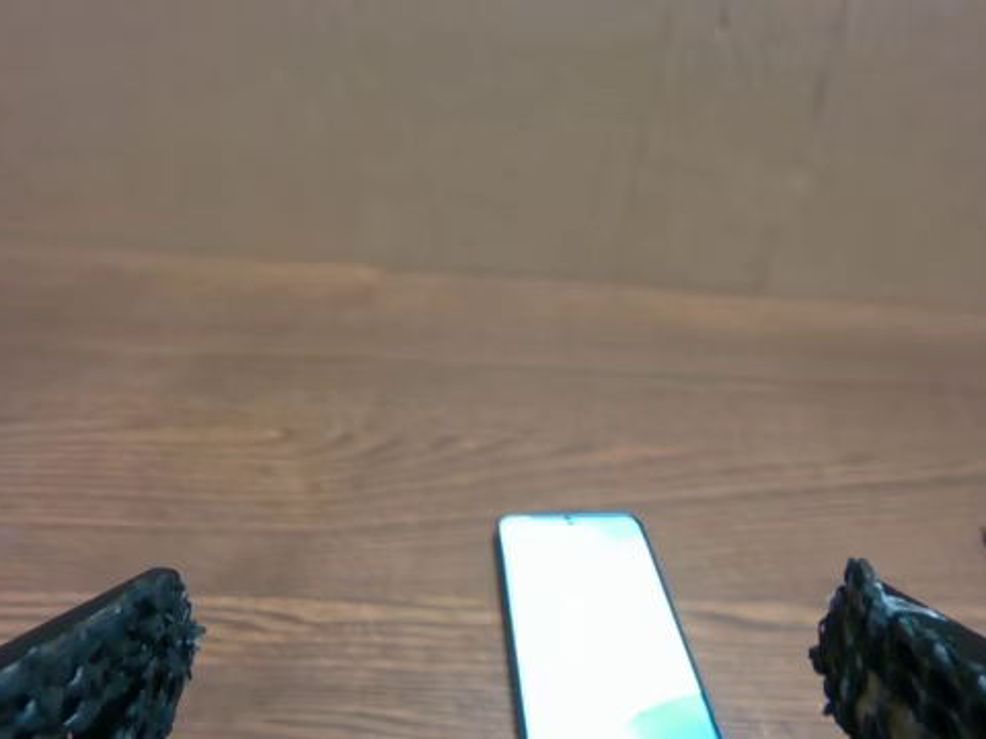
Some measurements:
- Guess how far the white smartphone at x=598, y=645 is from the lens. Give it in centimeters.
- About 28.0 cm.
